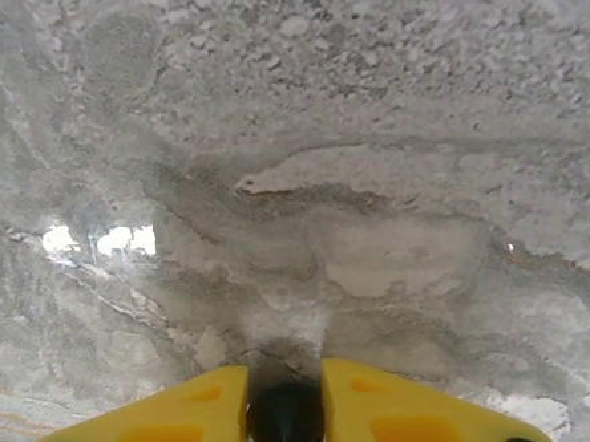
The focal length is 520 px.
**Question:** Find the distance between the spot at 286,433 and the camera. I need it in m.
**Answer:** around 0.091 meters

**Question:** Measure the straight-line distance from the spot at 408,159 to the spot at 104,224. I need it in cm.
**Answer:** around 4.7 centimeters

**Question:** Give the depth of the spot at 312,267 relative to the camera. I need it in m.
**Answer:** around 0.083 meters

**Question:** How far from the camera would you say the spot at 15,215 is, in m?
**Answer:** around 0.080 meters

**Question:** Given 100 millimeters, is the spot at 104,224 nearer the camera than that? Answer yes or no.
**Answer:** yes

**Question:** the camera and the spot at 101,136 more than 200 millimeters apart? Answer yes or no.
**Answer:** no

